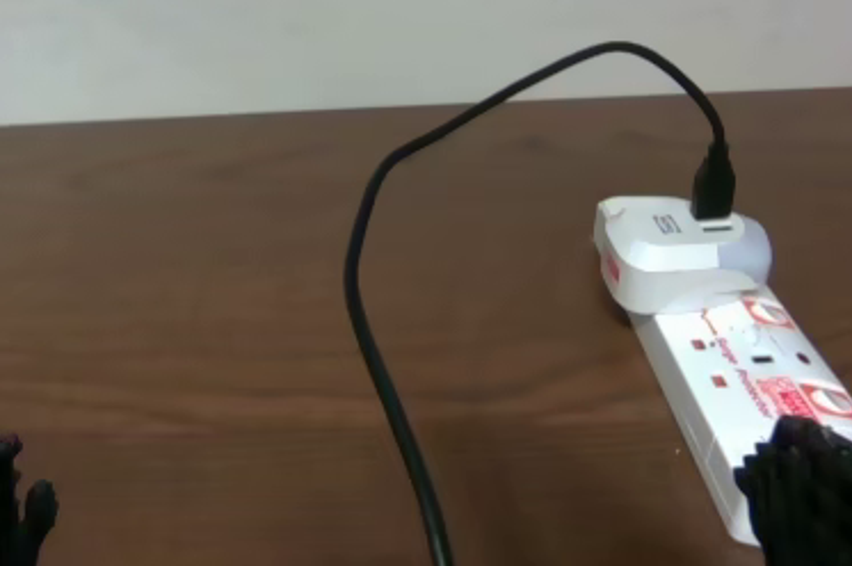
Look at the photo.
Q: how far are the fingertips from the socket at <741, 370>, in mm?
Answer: About 259mm.
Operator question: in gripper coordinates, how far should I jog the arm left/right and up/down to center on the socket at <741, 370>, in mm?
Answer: Right by 152mm / down by 107mm.
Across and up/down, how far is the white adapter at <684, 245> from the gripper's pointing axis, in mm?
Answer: Right by 138mm / down by 71mm.
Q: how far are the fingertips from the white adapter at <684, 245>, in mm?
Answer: About 271mm.
